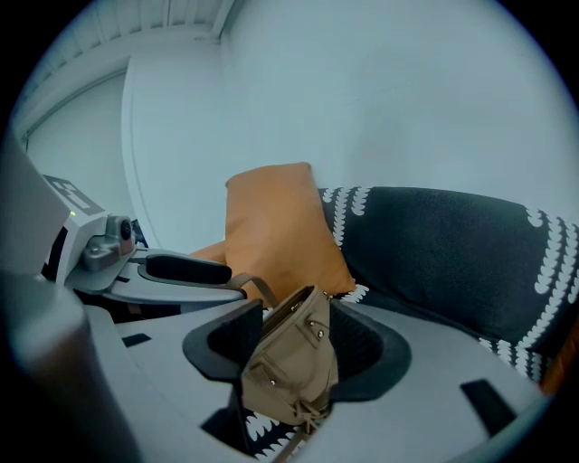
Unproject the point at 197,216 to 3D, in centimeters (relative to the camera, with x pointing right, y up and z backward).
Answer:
(-79.7, 13.4, -101.2)

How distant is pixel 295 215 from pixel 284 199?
7.3cm

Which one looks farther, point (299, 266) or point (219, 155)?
point (219, 155)

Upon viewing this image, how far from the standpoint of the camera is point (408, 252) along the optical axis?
0.294m

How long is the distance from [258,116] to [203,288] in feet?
3.541

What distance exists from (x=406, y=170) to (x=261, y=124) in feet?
2.943

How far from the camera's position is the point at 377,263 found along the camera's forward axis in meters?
0.371

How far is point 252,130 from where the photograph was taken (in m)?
0.866

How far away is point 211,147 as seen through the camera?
2.962ft

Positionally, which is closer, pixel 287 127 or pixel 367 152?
pixel 367 152

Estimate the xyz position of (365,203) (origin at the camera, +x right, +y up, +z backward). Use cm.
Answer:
(22.5, 8.9, -39.0)

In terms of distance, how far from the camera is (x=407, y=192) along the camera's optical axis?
0.993 ft

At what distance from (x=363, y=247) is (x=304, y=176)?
0.354 m

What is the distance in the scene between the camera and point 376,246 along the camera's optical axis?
36.6 cm

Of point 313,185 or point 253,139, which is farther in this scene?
point 253,139

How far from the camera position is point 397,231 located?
0.315m

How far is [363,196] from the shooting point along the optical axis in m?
0.397

